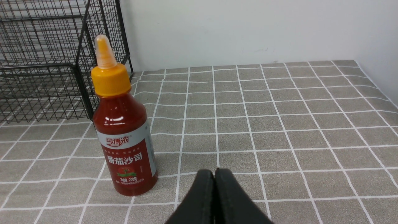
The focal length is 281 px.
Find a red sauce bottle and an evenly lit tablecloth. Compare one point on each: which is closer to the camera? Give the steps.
Red sauce bottle: pixel (124, 137), depth ≈ 27.8 cm
Evenly lit tablecloth: pixel (279, 124), depth ≈ 42.4 cm
Comparison: 27.8 < 42.4
Closer to the camera: red sauce bottle
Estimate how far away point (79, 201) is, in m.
0.320
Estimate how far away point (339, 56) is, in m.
0.585
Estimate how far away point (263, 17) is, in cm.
53.6
